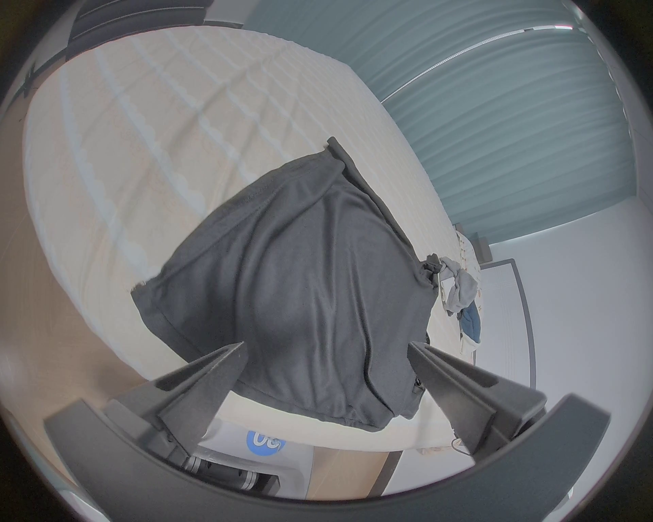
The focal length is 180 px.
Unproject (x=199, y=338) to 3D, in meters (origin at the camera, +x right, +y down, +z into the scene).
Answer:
(-0.102, 0.063, 0.115)

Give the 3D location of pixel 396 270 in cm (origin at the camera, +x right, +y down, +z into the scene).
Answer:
(14.6, 2.1, 34.9)

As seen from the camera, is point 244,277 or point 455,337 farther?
point 455,337

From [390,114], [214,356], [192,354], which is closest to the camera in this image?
[214,356]

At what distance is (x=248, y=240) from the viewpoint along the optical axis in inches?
6.40

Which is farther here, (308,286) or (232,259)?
(308,286)

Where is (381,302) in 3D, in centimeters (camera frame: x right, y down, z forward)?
(9.4, 7.2, 28.6)

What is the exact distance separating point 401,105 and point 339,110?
1127 mm

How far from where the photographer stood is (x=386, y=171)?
0.473 metres

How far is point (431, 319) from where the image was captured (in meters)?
0.452

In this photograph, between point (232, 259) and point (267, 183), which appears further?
point (267, 183)

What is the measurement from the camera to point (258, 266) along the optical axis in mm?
166

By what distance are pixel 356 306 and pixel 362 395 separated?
0.133 m

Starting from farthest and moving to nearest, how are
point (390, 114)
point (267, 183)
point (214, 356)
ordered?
point (390, 114) → point (267, 183) → point (214, 356)

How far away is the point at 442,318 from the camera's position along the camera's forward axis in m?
0.534

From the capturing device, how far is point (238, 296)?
14.5 centimetres

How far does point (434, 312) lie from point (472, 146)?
141.0cm

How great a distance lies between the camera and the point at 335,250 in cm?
23.6

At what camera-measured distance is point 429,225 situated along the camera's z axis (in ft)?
2.149

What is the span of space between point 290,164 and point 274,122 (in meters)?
0.089

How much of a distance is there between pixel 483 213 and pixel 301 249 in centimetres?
191.1

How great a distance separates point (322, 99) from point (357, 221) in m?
0.354

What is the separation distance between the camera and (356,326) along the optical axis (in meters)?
0.237
